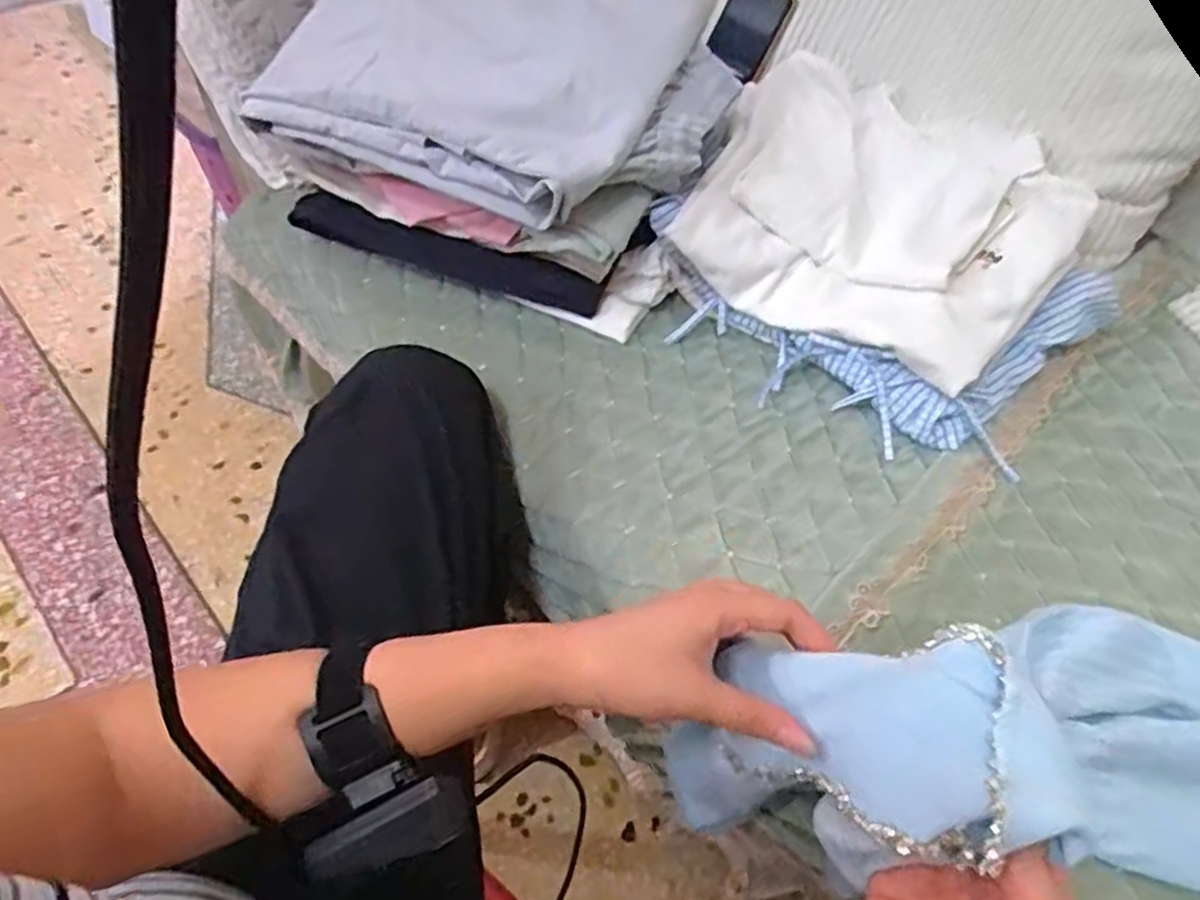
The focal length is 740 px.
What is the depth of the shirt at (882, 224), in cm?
70.0
